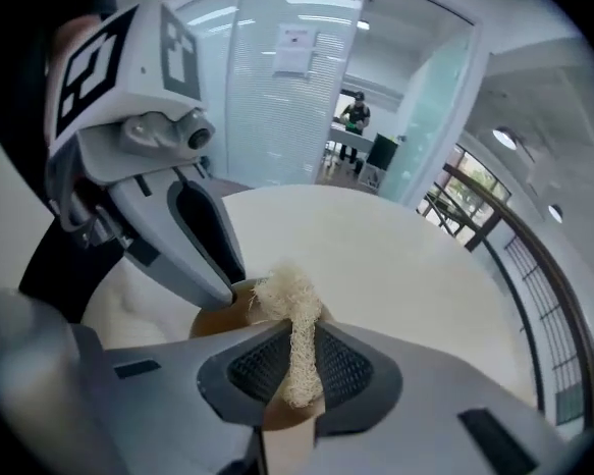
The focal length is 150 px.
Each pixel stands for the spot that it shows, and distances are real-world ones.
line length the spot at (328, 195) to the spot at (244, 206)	214mm
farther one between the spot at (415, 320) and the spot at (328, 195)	the spot at (328, 195)
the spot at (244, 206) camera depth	297mm
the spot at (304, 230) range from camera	269mm
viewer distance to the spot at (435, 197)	3297mm
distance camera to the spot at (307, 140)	1282mm
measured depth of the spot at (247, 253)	217mm
